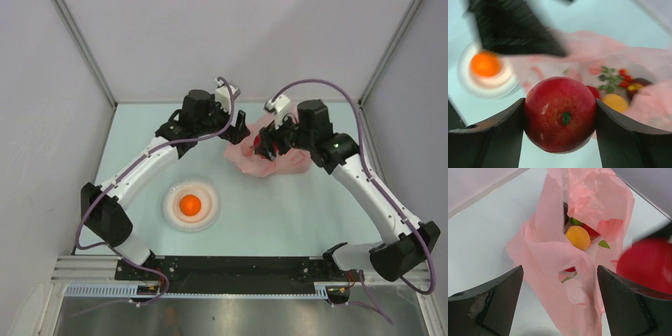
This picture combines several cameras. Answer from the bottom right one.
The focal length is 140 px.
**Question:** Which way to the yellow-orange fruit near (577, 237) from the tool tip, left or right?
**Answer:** Right.

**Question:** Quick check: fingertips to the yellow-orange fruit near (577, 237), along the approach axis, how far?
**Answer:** About 7.6 in.

